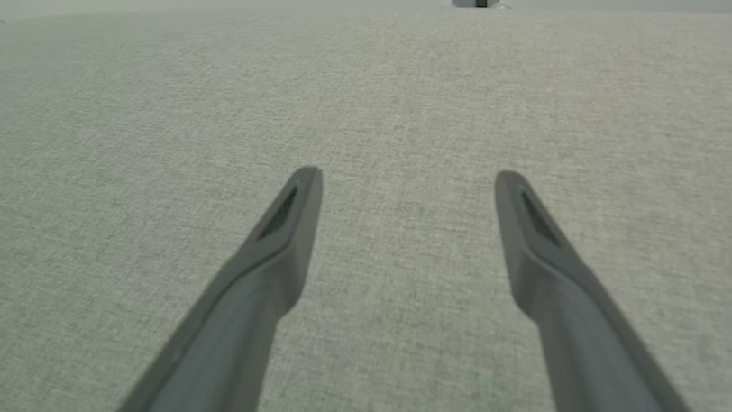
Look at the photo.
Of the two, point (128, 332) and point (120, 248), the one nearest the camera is point (128, 332).
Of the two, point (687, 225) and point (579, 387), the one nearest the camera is point (579, 387).
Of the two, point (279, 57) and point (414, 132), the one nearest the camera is point (414, 132).
